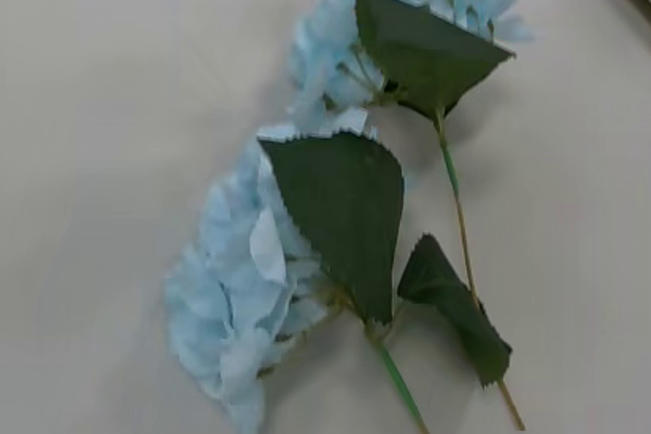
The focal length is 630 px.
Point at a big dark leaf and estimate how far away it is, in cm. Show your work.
Location: (348, 199)
Edges: (323, 138), (391, 308)
Size in the image = √((391 - 323)² + (308 - 138)²) = 183 px
Actual size ≈ 8.2 cm
Depth = focal length · actual size / size in the image = 630 · 8.2 / 183 = 28.2 cm
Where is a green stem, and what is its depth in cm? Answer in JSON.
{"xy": [516, 418], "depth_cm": 35.9}
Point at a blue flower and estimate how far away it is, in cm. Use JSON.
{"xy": [246, 285], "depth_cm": 26.1}
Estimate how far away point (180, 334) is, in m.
0.267
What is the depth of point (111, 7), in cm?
36.1
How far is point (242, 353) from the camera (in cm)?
24.5
